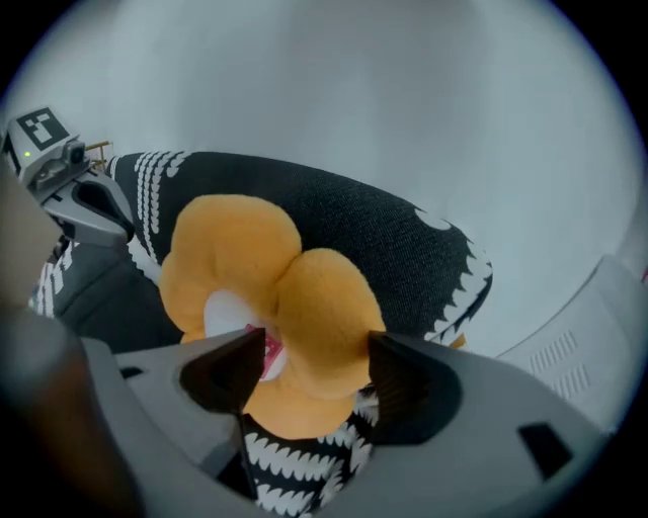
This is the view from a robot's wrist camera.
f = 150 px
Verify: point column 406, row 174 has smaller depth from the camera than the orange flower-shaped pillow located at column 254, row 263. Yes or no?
No.

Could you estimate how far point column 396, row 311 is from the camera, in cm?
Point column 396, row 311 sits about 14 cm away.

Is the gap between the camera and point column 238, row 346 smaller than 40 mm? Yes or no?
No.

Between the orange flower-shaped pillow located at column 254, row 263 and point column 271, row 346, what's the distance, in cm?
It comes to 8 cm.

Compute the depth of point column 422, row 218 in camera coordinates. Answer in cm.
Approximately 13 cm.

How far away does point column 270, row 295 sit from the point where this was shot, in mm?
Approximately 125 mm.

